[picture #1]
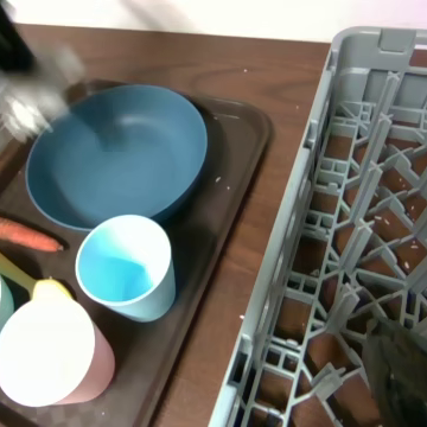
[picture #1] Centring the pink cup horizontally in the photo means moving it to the right.
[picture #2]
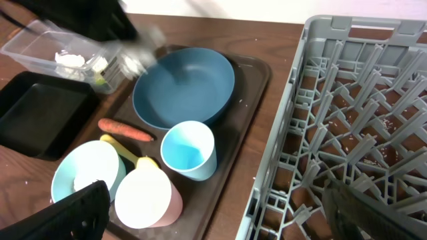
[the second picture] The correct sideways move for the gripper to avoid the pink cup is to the right.
